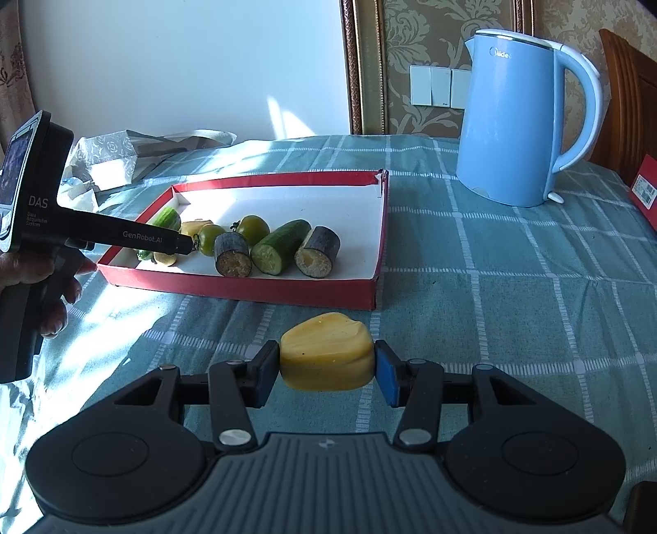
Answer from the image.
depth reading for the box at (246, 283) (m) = 0.246
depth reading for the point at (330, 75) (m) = 0.606
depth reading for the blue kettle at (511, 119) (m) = 0.292
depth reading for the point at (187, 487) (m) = 0.040
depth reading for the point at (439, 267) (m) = 0.277
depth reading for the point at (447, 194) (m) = 0.375
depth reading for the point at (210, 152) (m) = 0.582
